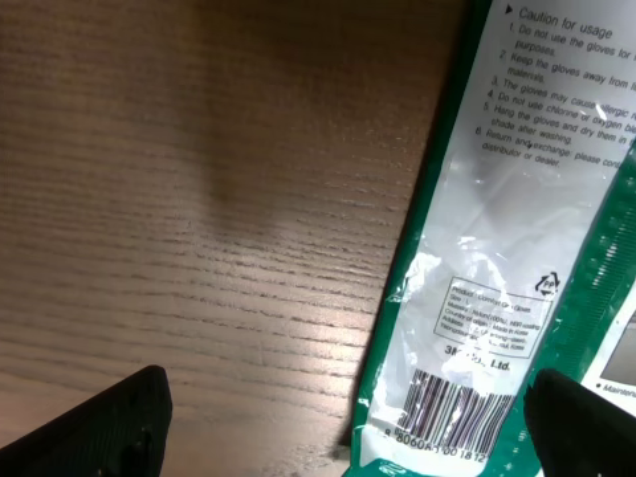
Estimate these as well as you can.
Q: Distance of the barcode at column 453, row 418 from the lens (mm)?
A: 158 mm
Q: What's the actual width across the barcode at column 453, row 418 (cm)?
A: 3.5 cm
